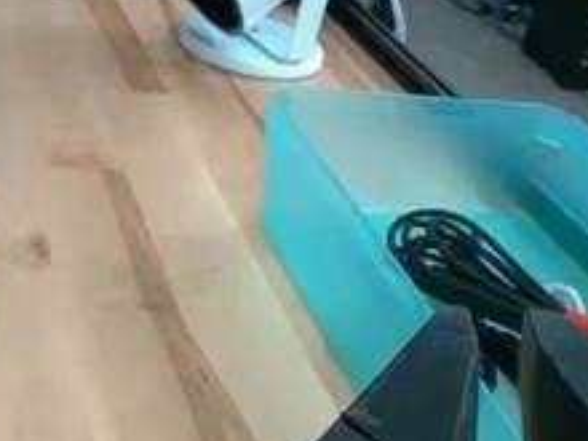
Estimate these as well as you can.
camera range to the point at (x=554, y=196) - 49 cm
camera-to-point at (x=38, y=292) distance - 36 cm
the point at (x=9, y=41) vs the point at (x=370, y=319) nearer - the point at (x=370, y=319)
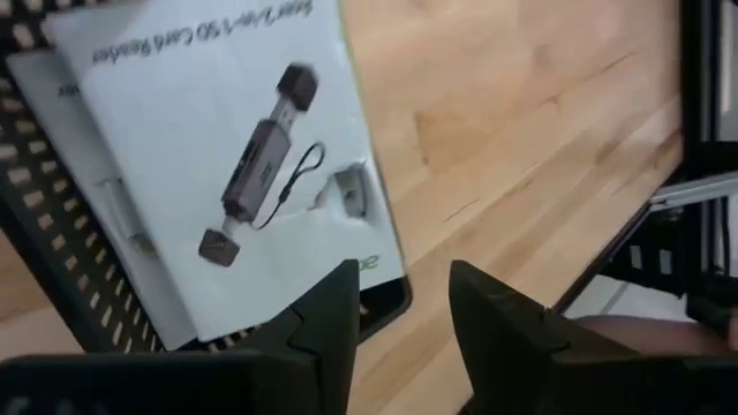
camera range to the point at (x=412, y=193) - 29 cm
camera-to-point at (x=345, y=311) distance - 7 cm
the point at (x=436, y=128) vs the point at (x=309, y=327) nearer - the point at (x=309, y=327)
